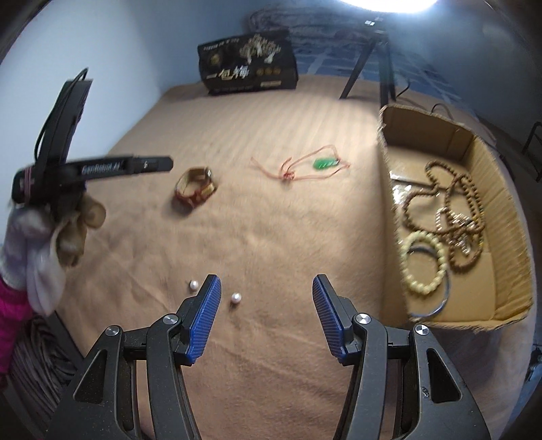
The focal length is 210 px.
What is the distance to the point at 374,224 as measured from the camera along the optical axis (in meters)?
0.195

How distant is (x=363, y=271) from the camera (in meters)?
0.174

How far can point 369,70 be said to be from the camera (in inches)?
19.11

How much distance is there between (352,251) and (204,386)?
0.625 ft

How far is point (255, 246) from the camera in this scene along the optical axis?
0.209 meters

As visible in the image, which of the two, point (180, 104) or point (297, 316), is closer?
point (297, 316)

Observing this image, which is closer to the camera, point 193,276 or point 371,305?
point 371,305

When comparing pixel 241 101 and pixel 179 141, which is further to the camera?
pixel 241 101

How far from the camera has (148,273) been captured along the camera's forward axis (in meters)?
0.217

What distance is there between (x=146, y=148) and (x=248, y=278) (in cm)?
37.8

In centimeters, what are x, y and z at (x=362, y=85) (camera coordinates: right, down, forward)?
(23.1, -33.8, 38.2)

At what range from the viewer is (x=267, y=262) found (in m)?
0.198

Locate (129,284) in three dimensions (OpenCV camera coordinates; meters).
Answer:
(-0.172, 0.075, 0.214)

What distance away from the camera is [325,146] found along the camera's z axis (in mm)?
273

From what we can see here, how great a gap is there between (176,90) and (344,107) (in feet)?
1.825

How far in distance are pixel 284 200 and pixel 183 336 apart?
18.7cm

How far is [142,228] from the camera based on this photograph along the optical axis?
0.256m
